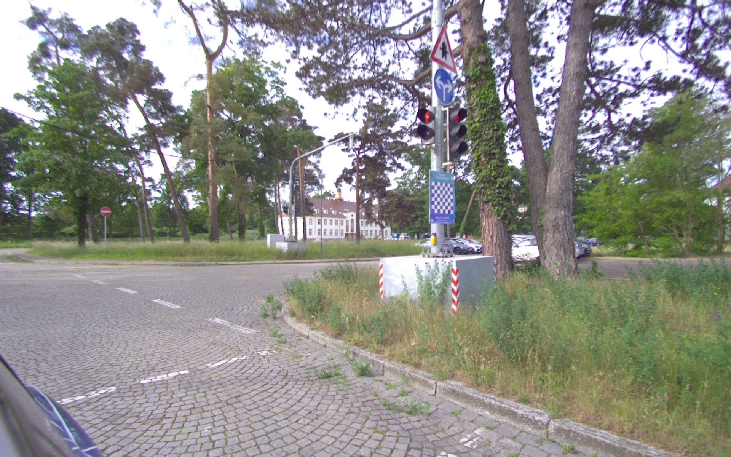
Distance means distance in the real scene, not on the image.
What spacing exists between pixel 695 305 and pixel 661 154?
22798mm

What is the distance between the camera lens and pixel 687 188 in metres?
23.7

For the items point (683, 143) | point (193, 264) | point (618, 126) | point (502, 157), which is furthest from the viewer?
point (683, 143)

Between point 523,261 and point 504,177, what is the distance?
1971 mm

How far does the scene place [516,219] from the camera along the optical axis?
869cm

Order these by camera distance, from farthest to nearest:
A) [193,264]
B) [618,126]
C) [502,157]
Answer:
[193,264], [618,126], [502,157]

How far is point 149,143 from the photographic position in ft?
108

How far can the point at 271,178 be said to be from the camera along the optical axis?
120ft

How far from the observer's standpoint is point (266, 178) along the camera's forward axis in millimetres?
36883

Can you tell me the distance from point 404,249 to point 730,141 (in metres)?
21.5

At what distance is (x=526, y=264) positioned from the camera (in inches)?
388

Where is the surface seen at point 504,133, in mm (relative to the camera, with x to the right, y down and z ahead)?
(3311, -2075, 8695)

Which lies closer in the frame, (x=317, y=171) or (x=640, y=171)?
(x=640, y=171)

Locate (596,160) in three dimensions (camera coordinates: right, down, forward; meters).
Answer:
(8.52, -2.32, 13.70)

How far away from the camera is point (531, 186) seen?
924cm

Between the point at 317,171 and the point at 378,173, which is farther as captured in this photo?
the point at 317,171

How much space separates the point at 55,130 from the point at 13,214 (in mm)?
73963

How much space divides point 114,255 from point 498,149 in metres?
24.8

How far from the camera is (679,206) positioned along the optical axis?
24.1 metres

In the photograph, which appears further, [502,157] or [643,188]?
[643,188]

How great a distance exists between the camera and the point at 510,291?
24.1 feet

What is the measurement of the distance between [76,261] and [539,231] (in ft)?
89.2

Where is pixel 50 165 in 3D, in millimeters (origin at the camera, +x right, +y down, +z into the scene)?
(-19254, -3719, 23653)
